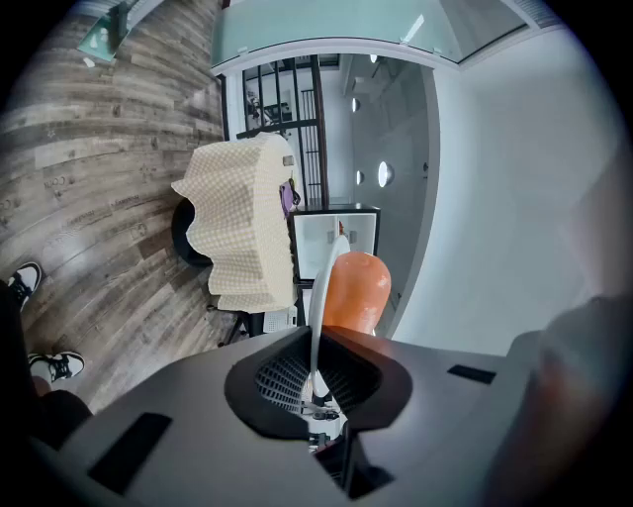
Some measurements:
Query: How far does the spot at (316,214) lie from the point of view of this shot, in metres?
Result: The spot at (316,214) sits about 0.698 metres away.
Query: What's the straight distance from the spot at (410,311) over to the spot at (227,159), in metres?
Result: I'd say 2.612 metres.
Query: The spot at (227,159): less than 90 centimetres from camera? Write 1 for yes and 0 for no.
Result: 1
